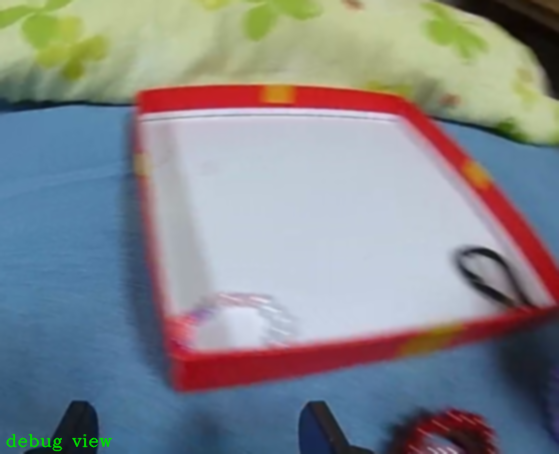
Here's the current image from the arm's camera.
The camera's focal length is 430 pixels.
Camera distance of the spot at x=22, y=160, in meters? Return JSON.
{"result_m": 0.292}
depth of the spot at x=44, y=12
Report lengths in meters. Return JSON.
{"result_m": 0.321}
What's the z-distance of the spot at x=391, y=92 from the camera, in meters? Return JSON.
{"result_m": 0.430}
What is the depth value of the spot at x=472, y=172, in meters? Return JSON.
{"result_m": 0.341}
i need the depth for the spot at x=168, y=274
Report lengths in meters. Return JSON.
{"result_m": 0.221}
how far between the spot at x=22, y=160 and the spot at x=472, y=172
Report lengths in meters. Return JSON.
{"result_m": 0.369}
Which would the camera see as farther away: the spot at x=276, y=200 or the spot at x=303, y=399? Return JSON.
{"result": "spot at x=276, y=200"}
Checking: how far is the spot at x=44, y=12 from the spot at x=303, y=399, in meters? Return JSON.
{"result_m": 0.388}
